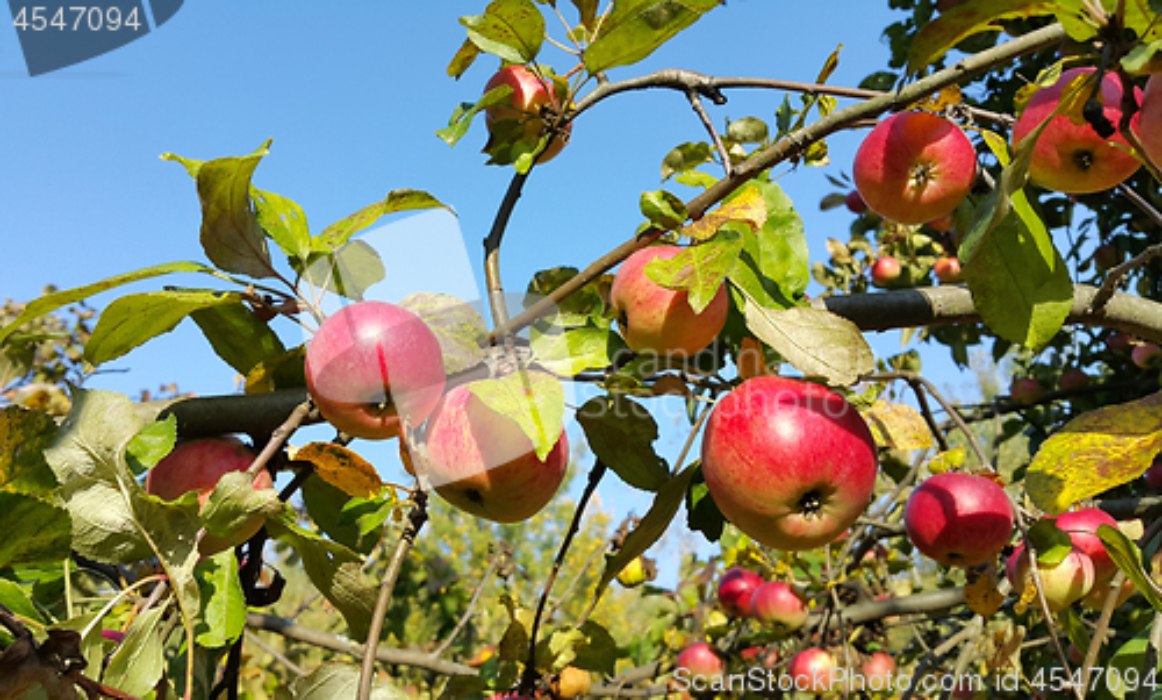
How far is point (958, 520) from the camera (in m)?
0.489
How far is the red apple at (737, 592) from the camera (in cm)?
98.4
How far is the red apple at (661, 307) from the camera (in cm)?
37.6
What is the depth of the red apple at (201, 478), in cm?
37.7
